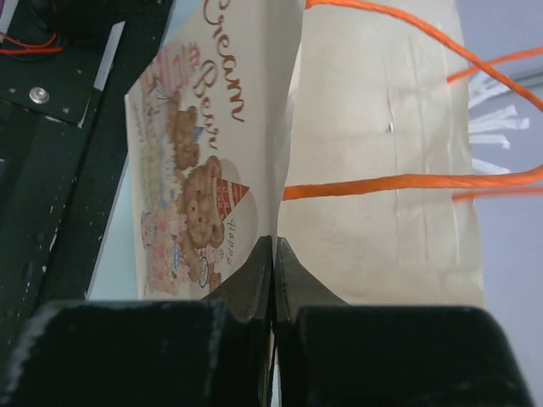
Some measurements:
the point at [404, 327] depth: 0.033 metres.
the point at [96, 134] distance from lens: 0.321 metres.
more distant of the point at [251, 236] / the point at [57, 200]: The point at [57, 200].
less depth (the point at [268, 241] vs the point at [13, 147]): The point at [268, 241].
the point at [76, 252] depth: 0.309 metres.
